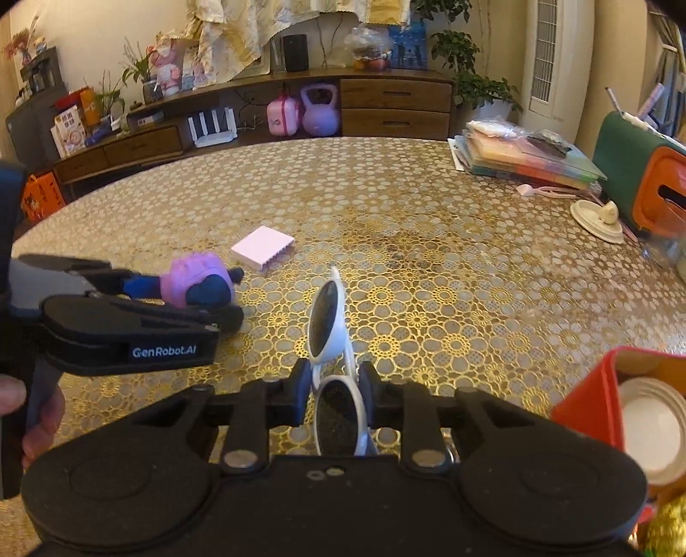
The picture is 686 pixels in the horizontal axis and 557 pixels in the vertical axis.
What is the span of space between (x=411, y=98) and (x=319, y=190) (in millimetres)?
1179

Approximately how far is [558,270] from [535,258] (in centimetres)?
2.6

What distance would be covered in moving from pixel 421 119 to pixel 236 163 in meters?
1.142

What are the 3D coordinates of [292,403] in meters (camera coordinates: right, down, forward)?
(-0.013, 0.032, 0.088)

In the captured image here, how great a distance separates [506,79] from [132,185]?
1.675 m

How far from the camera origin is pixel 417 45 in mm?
1240

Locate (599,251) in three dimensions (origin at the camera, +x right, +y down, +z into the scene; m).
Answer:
(0.296, -0.046, 0.266)

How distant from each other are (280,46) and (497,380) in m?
1.767

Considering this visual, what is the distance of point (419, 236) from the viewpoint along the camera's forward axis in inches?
11.29

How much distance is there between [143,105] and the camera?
1337 mm

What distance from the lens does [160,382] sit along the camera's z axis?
0.622 ft

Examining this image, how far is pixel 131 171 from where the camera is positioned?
1.523 metres

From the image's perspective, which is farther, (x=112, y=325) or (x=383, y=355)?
(x=383, y=355)

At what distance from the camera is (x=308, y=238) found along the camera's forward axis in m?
0.293

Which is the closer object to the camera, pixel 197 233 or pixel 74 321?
pixel 74 321

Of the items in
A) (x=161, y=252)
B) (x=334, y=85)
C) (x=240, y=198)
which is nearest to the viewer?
(x=161, y=252)

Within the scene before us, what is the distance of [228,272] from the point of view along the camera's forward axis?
8.80 inches

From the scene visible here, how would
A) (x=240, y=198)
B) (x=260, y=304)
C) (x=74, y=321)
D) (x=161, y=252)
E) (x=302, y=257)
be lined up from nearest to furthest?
(x=74, y=321), (x=260, y=304), (x=302, y=257), (x=161, y=252), (x=240, y=198)

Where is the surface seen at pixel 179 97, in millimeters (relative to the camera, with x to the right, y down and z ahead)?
(-812, -1004, 1272)

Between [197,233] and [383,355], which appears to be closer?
[383,355]

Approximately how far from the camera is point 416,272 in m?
0.253

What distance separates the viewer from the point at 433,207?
1.060 ft
